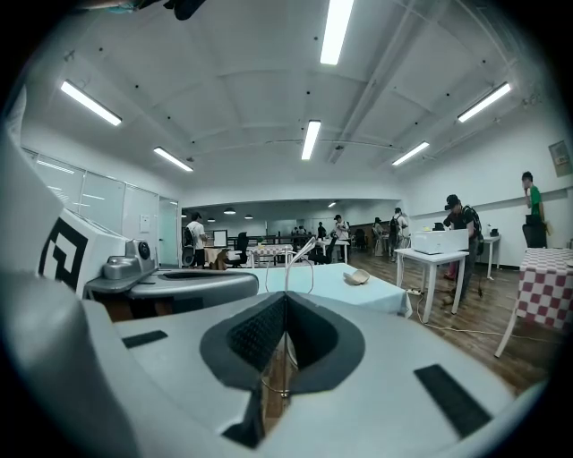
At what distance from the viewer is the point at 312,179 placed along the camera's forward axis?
397.5cm

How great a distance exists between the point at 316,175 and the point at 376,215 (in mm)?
3306

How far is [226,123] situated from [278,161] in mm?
1870

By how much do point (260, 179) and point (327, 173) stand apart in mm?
2096

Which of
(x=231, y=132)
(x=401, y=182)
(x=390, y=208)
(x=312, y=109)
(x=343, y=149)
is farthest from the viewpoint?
(x=390, y=208)

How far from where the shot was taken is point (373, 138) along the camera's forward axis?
2.717m

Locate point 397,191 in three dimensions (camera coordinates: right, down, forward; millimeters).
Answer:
(3958, -1247, 3934)

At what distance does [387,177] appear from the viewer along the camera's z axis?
398.9 cm

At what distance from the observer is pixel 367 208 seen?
5.264 metres

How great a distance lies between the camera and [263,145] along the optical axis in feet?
11.092

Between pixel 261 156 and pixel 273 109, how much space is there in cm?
173.7

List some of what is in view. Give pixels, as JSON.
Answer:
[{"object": "thin wire glasses", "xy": [292, 260]}]

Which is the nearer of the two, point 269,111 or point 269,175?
point 269,111

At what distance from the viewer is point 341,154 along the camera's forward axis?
3.473m

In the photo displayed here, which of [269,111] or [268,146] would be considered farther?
[268,146]

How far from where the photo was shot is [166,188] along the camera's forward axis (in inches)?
133.68

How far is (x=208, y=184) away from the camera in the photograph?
153.88 inches

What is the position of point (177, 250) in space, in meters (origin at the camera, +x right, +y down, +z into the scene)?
(-3.522, 0.787, 3.679)
